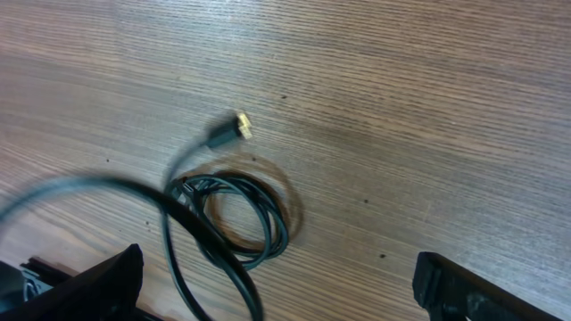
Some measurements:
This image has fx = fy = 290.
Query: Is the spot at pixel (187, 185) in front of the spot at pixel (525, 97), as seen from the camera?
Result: no
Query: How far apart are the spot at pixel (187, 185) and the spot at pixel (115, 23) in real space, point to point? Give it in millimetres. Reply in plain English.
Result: The Euclidean distance from the spot at pixel (187, 185) to the spot at pixel (115, 23) measures 155 mm.
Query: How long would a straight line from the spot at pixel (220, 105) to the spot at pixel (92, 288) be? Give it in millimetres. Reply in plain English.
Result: The spot at pixel (220, 105) and the spot at pixel (92, 288) sit about 188 mm from each other.
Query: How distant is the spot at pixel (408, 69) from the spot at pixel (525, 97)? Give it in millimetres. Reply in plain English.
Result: The spot at pixel (525, 97) and the spot at pixel (408, 69) sit about 69 mm from each other.
